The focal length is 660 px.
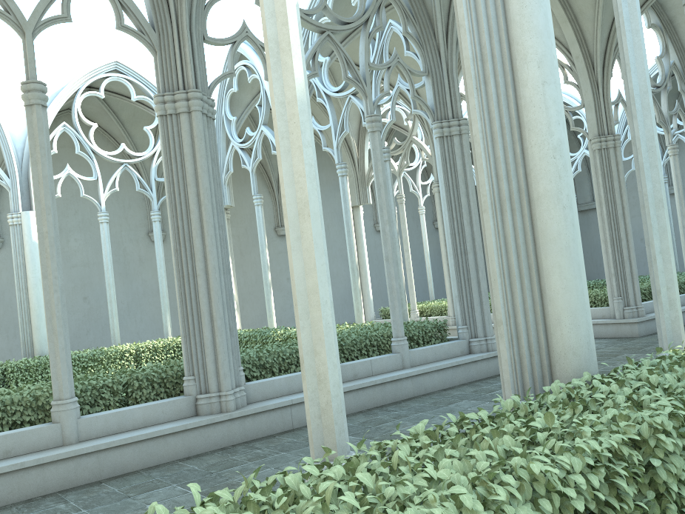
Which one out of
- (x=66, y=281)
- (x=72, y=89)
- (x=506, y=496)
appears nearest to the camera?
(x=506, y=496)

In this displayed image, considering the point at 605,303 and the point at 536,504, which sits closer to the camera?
the point at 536,504

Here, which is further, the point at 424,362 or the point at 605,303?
the point at 605,303

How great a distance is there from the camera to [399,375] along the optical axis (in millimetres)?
8853

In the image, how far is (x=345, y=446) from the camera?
2.99m

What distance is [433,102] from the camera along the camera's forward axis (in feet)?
34.5

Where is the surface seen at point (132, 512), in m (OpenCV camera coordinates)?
(-1.68, 2.04, 5.24)

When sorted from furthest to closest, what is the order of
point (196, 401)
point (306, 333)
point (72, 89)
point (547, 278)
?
1. point (72, 89)
2. point (196, 401)
3. point (547, 278)
4. point (306, 333)

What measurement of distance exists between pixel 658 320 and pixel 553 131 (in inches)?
85.1

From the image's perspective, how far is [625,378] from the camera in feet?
12.0

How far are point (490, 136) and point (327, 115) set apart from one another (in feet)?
51.9

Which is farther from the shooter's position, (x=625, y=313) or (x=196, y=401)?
(x=625, y=313)

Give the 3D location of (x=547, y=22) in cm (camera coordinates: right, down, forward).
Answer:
(122, -139, 389)

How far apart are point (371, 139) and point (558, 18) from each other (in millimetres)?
6161

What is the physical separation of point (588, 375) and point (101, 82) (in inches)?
658

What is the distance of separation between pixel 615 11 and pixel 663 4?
12.2m

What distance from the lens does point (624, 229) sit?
13156mm

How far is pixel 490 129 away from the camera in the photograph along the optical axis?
3931 mm

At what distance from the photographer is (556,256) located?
12.5ft

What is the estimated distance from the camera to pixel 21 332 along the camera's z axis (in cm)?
1421

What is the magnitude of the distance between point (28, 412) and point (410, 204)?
71.8 ft

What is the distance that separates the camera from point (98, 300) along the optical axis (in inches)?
762

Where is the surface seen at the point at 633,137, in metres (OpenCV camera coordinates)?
(2.31, -0.95, 5.18)
